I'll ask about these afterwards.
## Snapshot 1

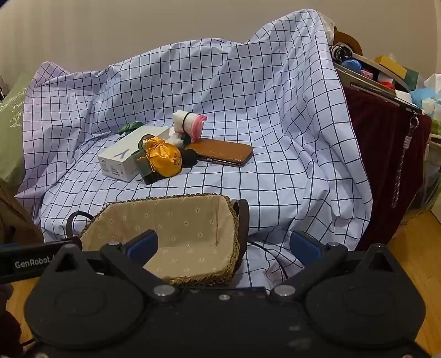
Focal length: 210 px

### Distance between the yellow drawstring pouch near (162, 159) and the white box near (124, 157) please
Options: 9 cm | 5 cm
9 cm

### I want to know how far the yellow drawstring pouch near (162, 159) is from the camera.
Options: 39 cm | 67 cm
39 cm

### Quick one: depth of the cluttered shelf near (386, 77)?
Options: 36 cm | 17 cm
36 cm

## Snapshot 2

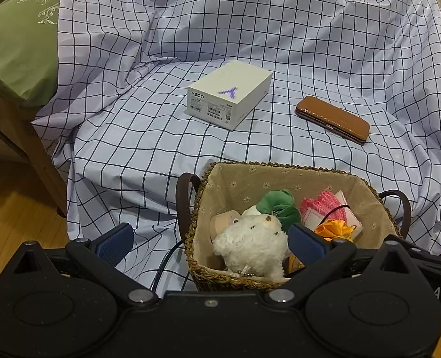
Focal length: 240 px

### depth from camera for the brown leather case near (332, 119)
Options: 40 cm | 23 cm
40 cm

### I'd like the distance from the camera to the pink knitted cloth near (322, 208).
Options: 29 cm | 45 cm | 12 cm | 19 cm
29 cm

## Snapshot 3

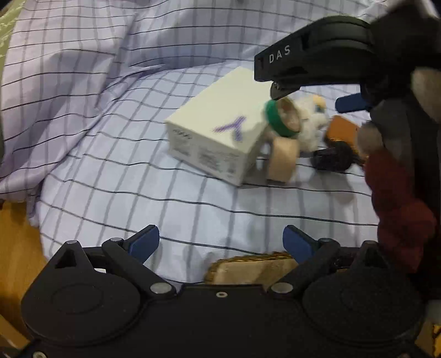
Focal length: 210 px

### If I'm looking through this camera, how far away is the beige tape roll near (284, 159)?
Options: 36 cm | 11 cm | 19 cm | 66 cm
19 cm

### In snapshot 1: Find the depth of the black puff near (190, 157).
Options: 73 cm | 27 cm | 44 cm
44 cm

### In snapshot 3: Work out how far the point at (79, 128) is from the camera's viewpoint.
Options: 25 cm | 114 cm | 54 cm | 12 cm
25 cm

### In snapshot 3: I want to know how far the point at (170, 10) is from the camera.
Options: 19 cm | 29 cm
29 cm

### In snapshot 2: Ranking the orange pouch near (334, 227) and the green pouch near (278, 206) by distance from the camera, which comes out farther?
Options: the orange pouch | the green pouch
the green pouch

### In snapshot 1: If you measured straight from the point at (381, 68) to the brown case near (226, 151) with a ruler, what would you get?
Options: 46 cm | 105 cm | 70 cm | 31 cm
46 cm

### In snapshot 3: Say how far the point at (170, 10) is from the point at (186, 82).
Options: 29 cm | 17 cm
17 cm

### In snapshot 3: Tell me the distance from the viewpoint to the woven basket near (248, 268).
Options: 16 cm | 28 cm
16 cm

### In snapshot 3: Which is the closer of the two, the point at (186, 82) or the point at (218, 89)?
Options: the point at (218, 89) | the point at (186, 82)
the point at (218, 89)

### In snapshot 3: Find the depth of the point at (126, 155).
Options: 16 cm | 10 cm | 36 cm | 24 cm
24 cm

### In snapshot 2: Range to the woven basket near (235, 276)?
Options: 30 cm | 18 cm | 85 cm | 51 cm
18 cm

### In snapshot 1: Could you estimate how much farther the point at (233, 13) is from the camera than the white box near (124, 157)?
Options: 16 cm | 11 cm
11 cm

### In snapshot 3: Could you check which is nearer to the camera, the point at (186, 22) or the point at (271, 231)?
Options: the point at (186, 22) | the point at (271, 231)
the point at (271, 231)

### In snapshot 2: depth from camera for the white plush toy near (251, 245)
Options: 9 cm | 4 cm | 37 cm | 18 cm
18 cm

